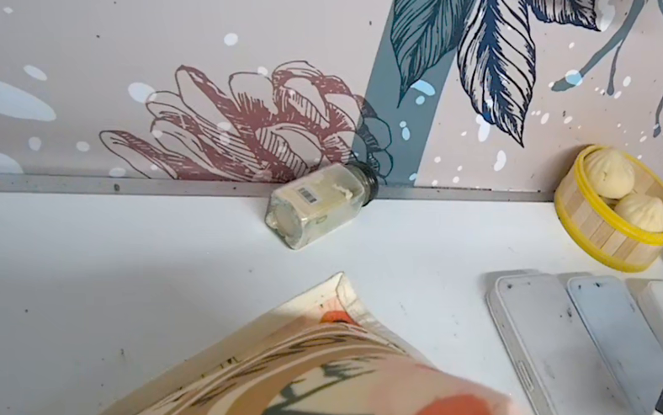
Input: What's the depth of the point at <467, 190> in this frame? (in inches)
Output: Roughly 28.4 inches
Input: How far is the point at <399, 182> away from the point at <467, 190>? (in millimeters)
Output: Roughly 94 millimeters
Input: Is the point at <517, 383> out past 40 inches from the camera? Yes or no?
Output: No
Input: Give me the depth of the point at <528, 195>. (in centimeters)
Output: Roughly 75.3 centimeters
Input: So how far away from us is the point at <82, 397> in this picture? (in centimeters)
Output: Roughly 43.7 centimeters
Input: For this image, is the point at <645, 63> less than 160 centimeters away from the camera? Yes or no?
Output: Yes
